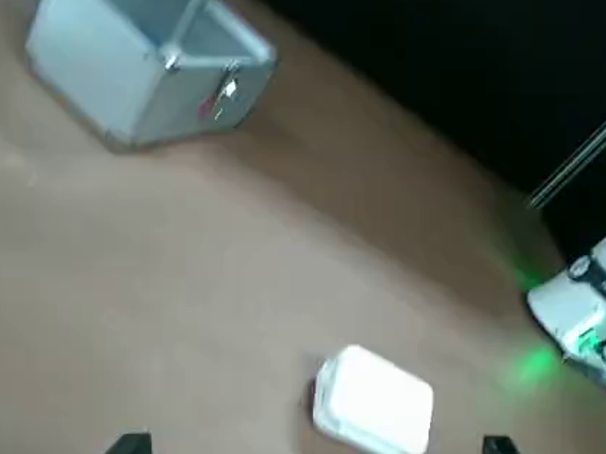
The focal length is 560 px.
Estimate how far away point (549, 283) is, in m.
1.007
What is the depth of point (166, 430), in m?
0.409
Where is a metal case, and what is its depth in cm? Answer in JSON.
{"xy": [137, 45], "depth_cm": 55.1}
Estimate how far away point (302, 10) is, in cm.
138.2
